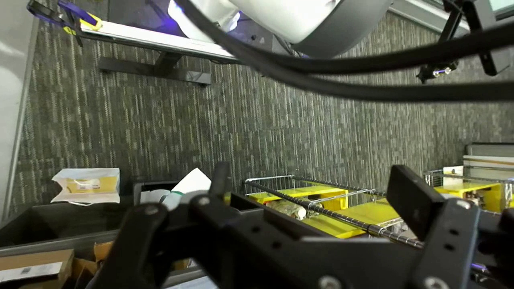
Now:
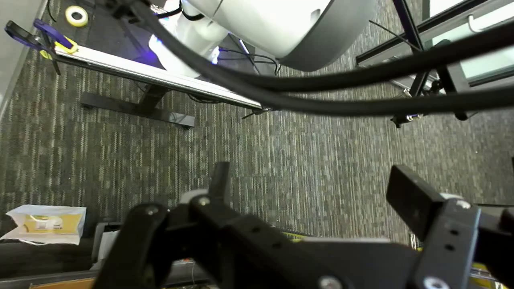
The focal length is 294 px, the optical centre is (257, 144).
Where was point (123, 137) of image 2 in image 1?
[144, 99]
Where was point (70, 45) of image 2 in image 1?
[95, 22]
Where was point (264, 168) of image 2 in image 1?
[281, 121]
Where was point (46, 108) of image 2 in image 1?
[67, 75]
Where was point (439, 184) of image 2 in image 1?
[456, 125]
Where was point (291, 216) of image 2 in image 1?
[309, 165]
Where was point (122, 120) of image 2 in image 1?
[140, 82]
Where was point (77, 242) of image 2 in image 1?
[118, 201]
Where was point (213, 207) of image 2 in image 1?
on the gripper
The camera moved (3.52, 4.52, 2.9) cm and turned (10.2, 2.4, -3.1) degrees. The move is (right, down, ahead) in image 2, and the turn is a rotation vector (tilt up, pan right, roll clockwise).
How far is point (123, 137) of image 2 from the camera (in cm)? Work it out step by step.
Match in image 1: (144, 99)
Lens distortion: small
Corrected for the turn = (144, 99) rotated by (-10.2, -2.4, 3.1) degrees = (132, 145)
Parallax in x = 132 − 123 = 9 px, too small to triangulate
Estimated depth ≈ 162.1 cm
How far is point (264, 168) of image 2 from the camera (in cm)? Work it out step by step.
Match in image 1: (281, 121)
Lens distortion: small
Corrected for the turn = (281, 121) rotated by (-10.2, -2.4, 3.1) degrees = (268, 174)
Parallax in y = 174 − 168 = 6 px, too small to triangulate
Estimated depth ≈ 212.1 cm
